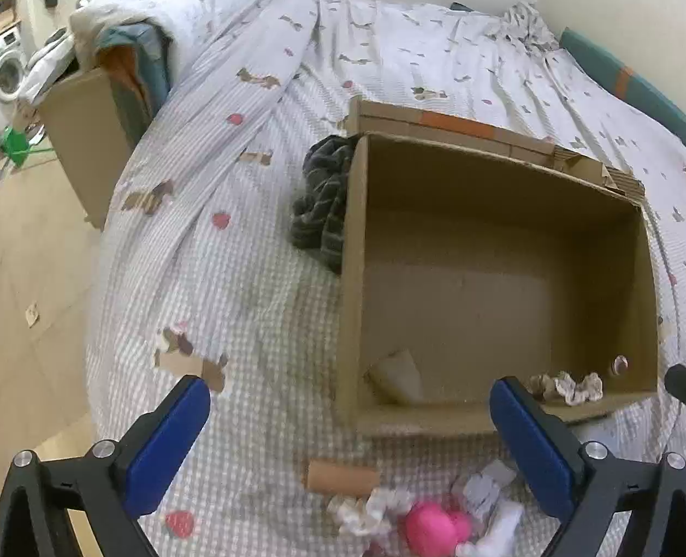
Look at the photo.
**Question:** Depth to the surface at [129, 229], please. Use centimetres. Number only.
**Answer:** 33.0

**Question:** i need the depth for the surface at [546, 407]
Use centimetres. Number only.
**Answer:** 21.3

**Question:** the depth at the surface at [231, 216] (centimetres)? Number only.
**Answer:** 34.9

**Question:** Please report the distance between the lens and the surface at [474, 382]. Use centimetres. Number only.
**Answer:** 26.9

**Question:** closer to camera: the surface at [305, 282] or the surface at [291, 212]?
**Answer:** surface at [305, 282]

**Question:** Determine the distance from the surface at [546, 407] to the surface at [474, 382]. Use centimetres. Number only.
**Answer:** 7.1

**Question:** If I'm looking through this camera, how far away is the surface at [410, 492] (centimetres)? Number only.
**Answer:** 21.1

